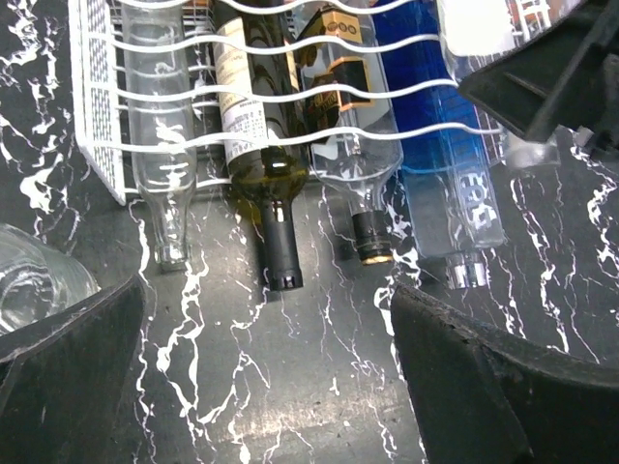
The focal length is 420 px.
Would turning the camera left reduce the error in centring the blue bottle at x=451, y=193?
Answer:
no
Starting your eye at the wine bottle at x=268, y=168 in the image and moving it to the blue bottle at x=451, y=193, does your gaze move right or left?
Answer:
right
